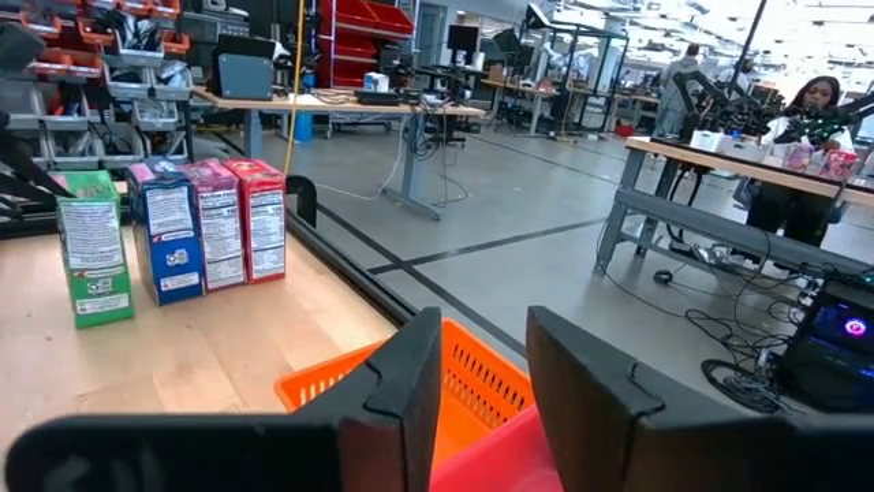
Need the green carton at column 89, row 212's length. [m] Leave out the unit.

0.133

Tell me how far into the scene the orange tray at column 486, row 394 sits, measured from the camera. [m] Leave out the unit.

0.341

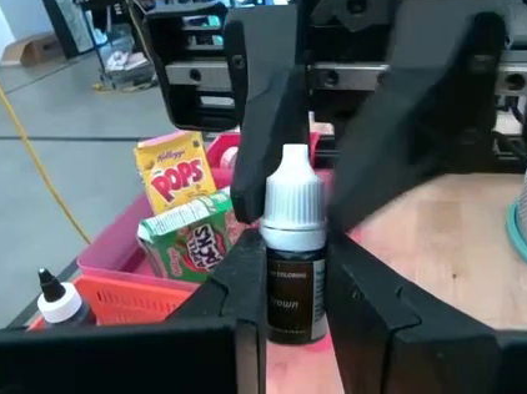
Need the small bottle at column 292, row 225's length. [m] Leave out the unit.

0.047

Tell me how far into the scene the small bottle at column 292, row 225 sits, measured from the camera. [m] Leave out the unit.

0.094

